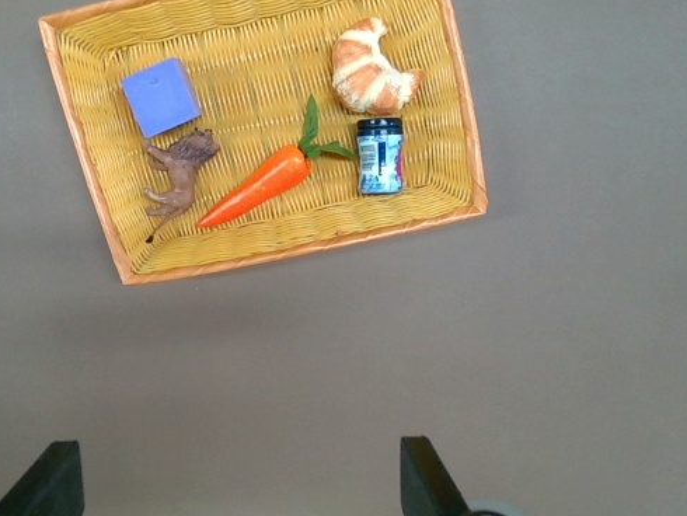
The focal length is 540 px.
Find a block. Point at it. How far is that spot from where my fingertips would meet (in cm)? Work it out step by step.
Where the fingertips would meet: at (243, 446), depth ~ 16.4 cm
Block: at (161, 98), depth ~ 53.6 cm
Forward = object depth - fingertip depth = 53.6 - 16.4 = 37.2 cm
Right of the fingertips ~ -10.6 cm
Down from the fingertips ~ -20.8 cm
Distance = sqrt(forward**2 + right**2 + down**2) = sqrt(37.2**2 + (-10.6)**2 + (-20.8)**2) = 43.9 cm
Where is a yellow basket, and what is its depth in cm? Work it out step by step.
Pixel: (253, 30)
Edge pixels: (78, 158), (463, 66)
Size in pixels = sqrt((463 - 78)**2 + (158 - 66)**2) = 396 px
True size ~ 38.5 cm
Distance = focal length * true size / size in pixels = 540 * 38.5 / 396 = 52.5 cm
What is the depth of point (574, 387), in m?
0.632
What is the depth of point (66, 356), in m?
0.638
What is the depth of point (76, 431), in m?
0.654
